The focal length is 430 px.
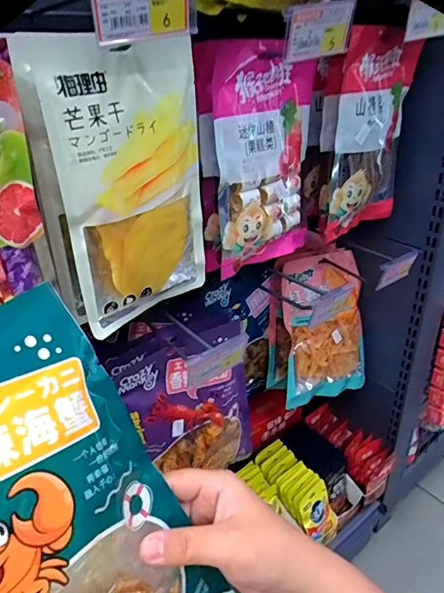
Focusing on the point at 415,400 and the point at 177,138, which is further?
the point at 415,400

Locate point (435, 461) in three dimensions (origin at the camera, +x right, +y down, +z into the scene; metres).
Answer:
(0.600, 0.461, 1.215)

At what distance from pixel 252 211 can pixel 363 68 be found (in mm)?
215

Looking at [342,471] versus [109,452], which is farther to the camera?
[342,471]

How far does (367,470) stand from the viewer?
0.893 meters

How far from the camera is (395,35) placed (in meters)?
0.485

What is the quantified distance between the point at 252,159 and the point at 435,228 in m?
0.358

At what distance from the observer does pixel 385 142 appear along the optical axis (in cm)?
58.4

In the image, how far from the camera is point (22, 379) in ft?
0.795

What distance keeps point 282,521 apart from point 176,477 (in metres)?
0.081

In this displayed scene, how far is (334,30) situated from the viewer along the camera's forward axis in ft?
1.304

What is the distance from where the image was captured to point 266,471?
0.874 metres

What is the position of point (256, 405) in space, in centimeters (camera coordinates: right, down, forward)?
(7.8, 25.0, 98.9)

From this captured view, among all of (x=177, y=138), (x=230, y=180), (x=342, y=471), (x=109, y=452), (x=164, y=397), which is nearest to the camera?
(x=109, y=452)

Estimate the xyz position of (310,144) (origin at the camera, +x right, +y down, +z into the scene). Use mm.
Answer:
(117, -202, 577)

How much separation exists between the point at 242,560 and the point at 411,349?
0.608 meters

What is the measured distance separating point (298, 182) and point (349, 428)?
26.74 inches

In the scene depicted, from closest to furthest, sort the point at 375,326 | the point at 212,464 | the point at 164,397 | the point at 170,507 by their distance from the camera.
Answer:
the point at 170,507, the point at 164,397, the point at 212,464, the point at 375,326

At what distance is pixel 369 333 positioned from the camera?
0.820 metres

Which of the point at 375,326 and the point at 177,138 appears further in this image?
the point at 375,326

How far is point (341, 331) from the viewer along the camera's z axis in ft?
2.562

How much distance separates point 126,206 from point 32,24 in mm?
278

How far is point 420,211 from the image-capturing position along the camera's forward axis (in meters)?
0.673
